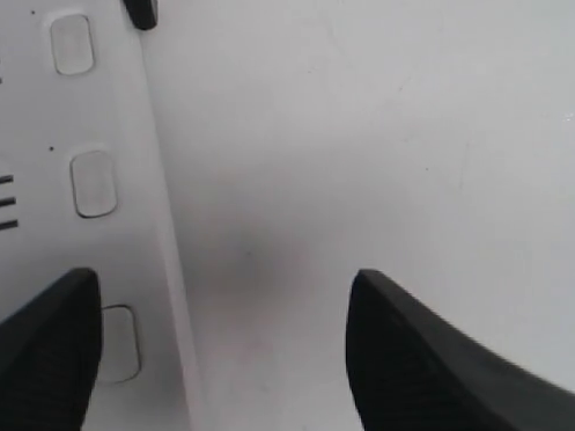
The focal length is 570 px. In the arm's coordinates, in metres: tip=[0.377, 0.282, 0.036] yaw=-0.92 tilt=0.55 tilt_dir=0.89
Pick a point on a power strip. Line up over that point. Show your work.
Power strip: at (34, 175)
Spot straight below the gripper: (240, 324)
Gap right in the image ≈ -0.055 m
Gap up in the image ≈ 0.040 m
Image right, in the arm's axes = (cos(yaw), sin(yaw)) = (cos(-0.92), sin(-0.92)) = (0.606, -0.796)
Image up, in the arm's axes = (-sin(yaw), cos(yaw)) = (0.796, 0.606)
Move = gap right × image right + gap up × image up = -0.055 × (0.606, -0.796) + 0.040 × (0.796, 0.606) = (-0.001, 0.068) m
New position = tip + move = (0.377, 0.282) + (-0.001, 0.068) = (0.376, 0.350) m
Length of the move = √((-0.001)² + 0.068²) = 0.068 m
Lined up to begin with (within 0.02 m)? 0.068 ≥ 0.02, so no
